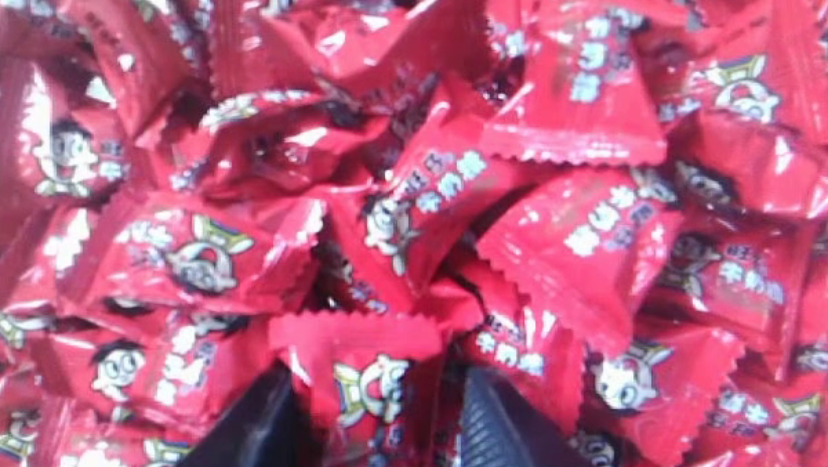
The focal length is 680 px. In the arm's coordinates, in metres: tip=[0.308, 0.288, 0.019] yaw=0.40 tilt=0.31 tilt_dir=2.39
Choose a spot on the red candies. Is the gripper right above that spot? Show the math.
Red candies: at (566, 115)
Going straight down, the gripper lands at: (380, 417)
Gap right in the picture ~ 0.030 m
Gap up in the picture ~ 0.053 m
Picture right, in the arm's axes = (cos(yaw), sin(yaw)) = (cos(0.40), sin(0.40)) = (0.921, 0.389)
Picture up, in the arm's axes = (-sin(yaw), cos(yaw)) = (-0.389, 0.921)
Move = gap right * picture right + gap up * picture up = 0.030 * (0.921, 0.389) + 0.053 * (-0.389, 0.921) = (0.007, 0.060) m
Goal = tip + move = (0.308, 0.288) + (0.007, 0.060) = (0.315, 0.348) m
Distance to move = sqrt(0.007**2 + 0.060**2) = 0.060 m
Lined up (within 0.02 m)? 0.060 >= 0.02, so no
